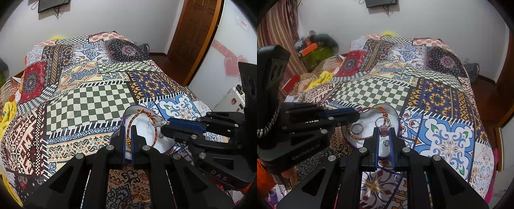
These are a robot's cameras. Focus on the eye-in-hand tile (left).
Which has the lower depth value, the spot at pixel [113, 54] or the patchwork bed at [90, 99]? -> The patchwork bed at [90, 99], by the look of it.
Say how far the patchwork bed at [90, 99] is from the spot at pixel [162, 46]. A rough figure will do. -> I get 86 inches.
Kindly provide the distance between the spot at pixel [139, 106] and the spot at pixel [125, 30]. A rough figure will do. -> I get 60 inches.
